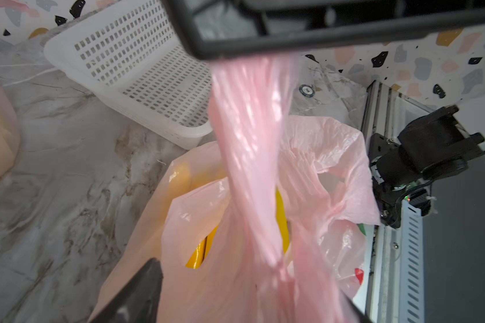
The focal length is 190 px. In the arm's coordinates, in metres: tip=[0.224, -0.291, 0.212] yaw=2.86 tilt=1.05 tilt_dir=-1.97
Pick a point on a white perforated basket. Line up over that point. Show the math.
White perforated basket: pixel (119, 52)
Spot straight below the gripper: (202, 281)
Error right in the image ≈ -0.182 m
Error up in the image ≈ 0.340 m
Image right, in the arm's axes = (cos(yaw), sin(yaw)) = (cos(2.86), sin(2.86)) = (-0.961, 0.278)
Image up, in the arm's axes = (-sin(yaw), cos(yaw)) = (-0.278, -0.961)
Move = error right · image right + error up · image up = -0.182 · (-0.961, 0.278) + 0.340 · (-0.278, -0.961) = (0.080, -0.377) m
Target = tip + move = (0.224, -0.291) + (0.080, -0.377) = (0.304, -0.668) m
Length of the move = √(0.080² + (-0.377)²) = 0.385 m
Lined up before the move (within 0.02 m)? 0.385 ≥ 0.02, so no
